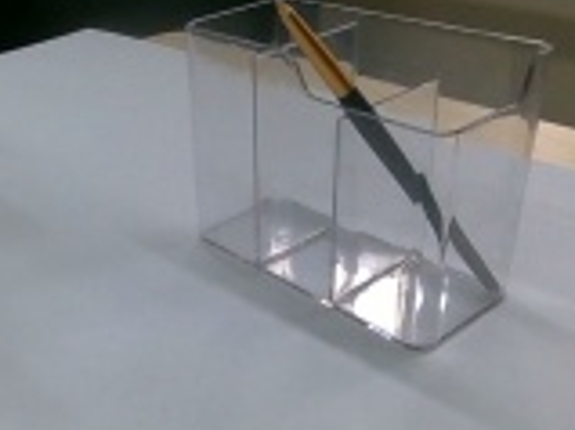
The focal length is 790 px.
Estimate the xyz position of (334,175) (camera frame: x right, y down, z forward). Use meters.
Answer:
(0.015, -0.014, 0.289)

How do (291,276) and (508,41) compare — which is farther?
(291,276)

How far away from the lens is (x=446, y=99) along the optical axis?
31.1 centimetres

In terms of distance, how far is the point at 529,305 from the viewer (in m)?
0.32

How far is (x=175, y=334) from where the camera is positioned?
300 millimetres

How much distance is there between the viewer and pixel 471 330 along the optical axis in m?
0.31

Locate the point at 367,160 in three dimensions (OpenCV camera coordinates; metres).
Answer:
(0.025, -0.018, 0.277)

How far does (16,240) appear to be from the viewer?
0.36 metres

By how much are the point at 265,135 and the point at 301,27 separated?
55 mm

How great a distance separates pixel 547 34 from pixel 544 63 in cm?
136.6

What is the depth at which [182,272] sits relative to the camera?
34.0cm

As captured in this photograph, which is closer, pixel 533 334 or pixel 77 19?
pixel 533 334

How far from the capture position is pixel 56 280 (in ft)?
1.10

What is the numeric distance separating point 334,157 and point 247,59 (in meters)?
0.05

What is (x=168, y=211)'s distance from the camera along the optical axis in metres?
0.39

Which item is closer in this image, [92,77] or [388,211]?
[388,211]

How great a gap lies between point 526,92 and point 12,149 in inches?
12.09
